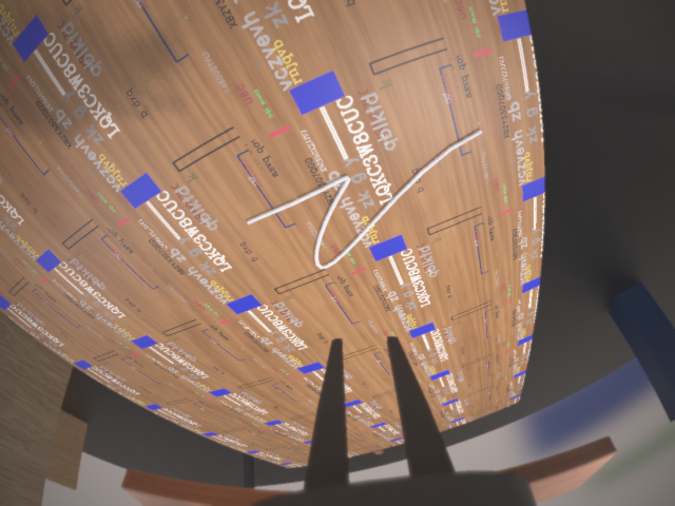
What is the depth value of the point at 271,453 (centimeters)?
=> 72 centimeters.
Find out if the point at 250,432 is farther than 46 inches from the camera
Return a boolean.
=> False
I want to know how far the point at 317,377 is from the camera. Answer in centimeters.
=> 46 centimeters.
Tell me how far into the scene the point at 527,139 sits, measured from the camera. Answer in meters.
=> 0.25 meters.
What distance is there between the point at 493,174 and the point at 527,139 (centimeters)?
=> 4 centimeters.
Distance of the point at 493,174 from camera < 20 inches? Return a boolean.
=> True
